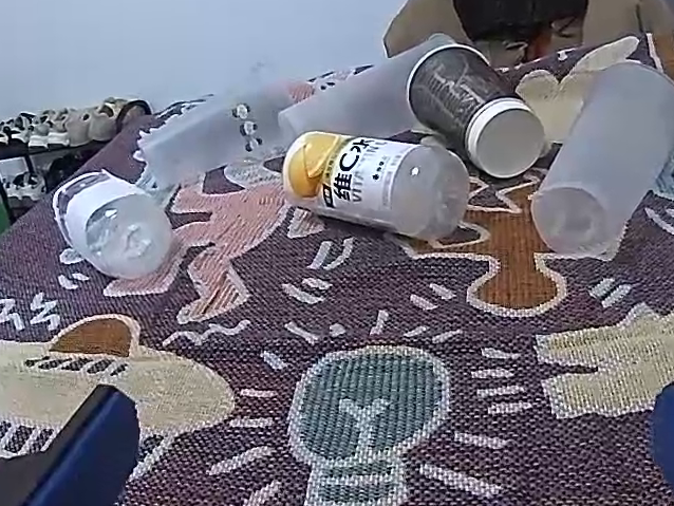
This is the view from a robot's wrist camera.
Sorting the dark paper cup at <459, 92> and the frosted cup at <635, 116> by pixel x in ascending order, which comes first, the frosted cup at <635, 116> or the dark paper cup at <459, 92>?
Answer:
The dark paper cup
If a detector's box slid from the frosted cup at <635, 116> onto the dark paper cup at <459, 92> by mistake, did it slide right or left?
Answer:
Left
